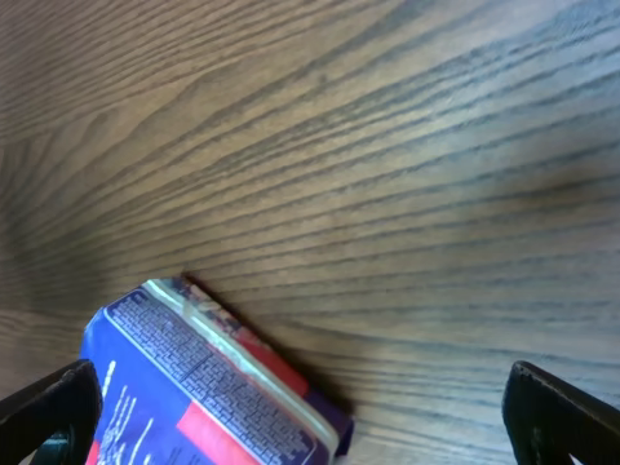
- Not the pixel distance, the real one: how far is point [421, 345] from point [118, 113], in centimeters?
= 19.9
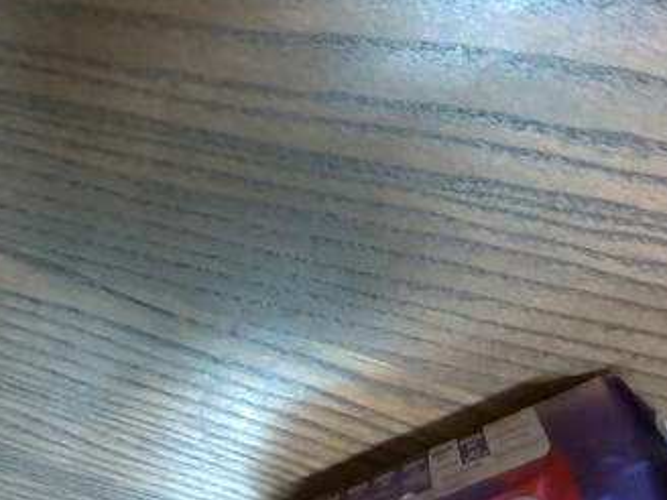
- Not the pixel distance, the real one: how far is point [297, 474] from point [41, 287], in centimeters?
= 9.8
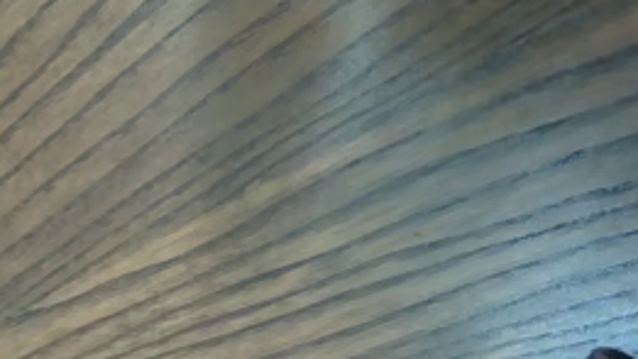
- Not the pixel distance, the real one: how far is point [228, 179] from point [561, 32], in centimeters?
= 8.4
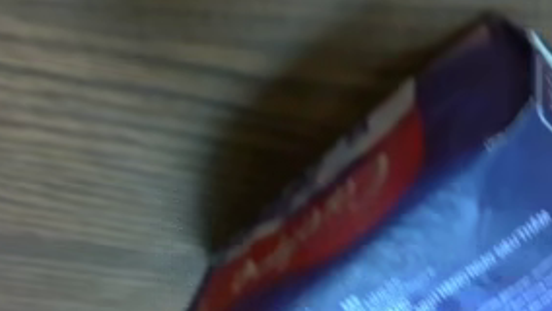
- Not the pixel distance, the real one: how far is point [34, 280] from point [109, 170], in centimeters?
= 5.5
